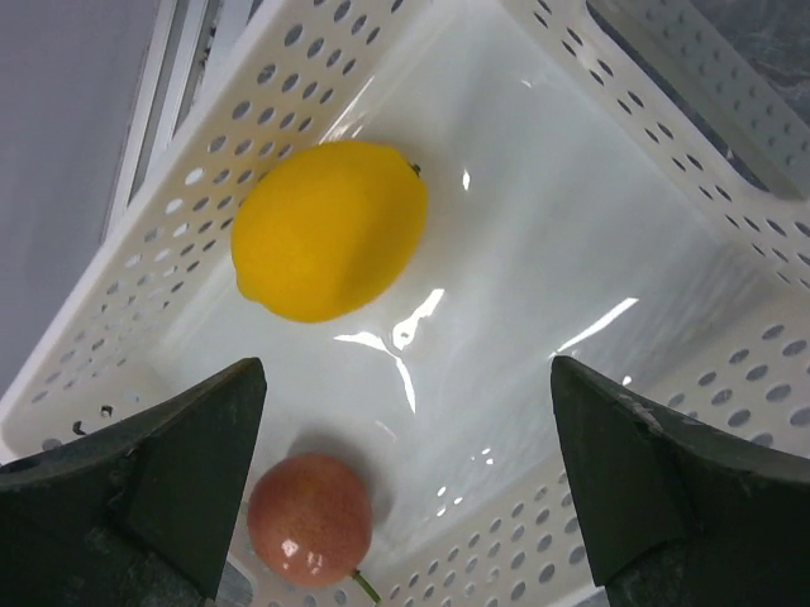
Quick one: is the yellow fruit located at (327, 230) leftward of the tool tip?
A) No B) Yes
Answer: B
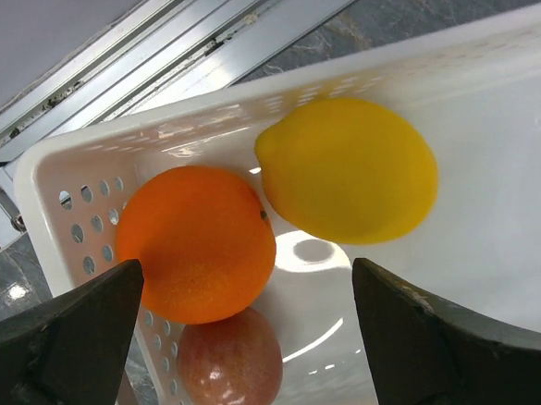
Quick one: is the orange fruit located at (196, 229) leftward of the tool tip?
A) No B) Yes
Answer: B
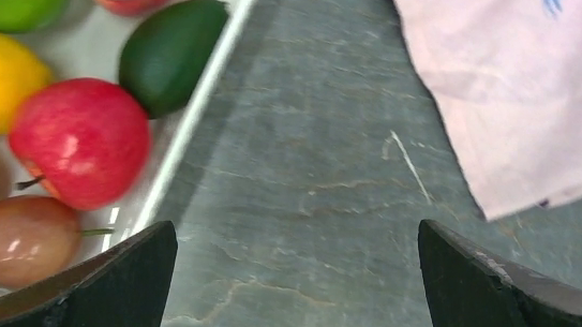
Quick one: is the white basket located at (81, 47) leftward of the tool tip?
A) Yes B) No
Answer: A
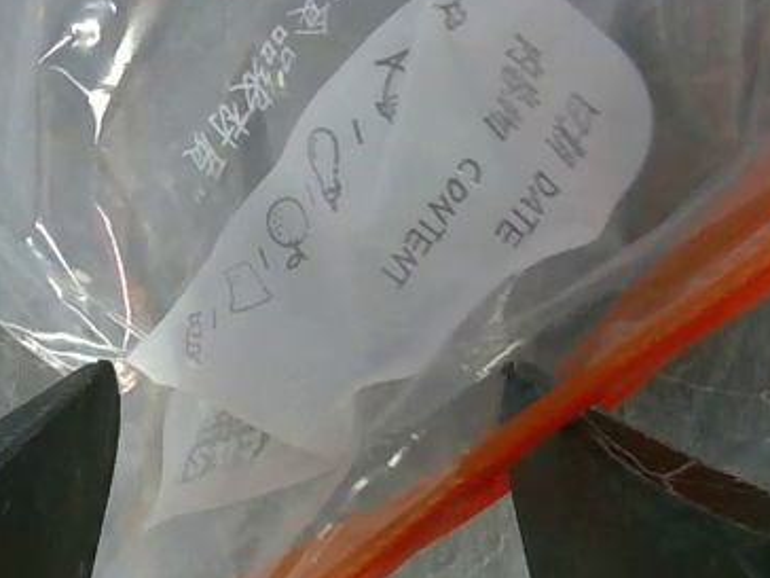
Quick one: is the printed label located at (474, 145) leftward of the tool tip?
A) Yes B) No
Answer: B
